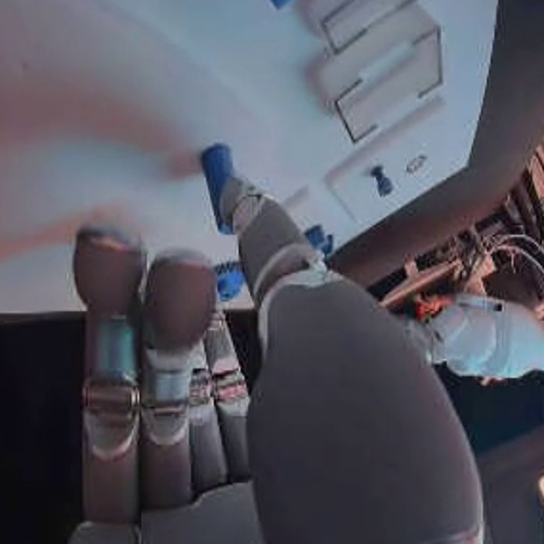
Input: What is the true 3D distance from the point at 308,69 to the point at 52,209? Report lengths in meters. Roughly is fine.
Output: 0.15 m
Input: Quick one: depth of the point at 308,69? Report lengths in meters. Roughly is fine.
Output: 0.13 m
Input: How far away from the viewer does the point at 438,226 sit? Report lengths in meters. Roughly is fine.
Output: 0.47 m
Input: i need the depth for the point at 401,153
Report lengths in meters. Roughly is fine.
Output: 0.21 m
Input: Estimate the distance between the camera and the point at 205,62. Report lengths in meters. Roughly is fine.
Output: 0.10 m
